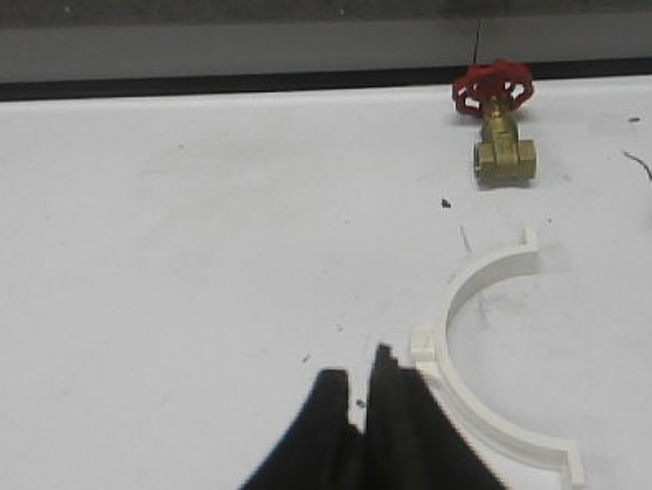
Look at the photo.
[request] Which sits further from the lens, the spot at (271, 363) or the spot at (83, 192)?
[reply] spot at (83, 192)
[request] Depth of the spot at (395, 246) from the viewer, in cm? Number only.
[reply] 46
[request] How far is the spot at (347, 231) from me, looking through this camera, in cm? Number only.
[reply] 47
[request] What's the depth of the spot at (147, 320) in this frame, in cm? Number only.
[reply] 43
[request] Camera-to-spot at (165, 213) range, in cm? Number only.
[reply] 48
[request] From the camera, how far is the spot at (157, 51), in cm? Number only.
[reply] 53
